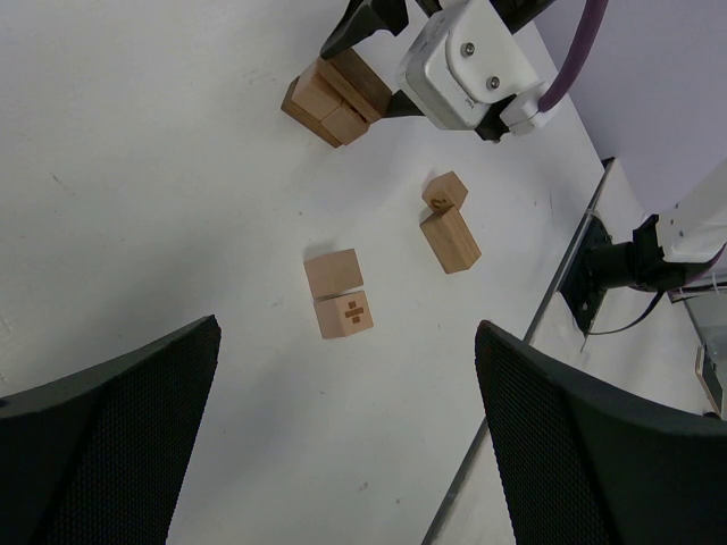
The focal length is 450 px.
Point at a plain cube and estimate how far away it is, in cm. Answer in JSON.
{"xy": [445, 192], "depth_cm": 43.8}
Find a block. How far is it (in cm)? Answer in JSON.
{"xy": [445, 229], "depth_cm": 43.1}
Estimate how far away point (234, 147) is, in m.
0.331
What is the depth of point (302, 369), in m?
0.335
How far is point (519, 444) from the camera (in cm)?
10.7
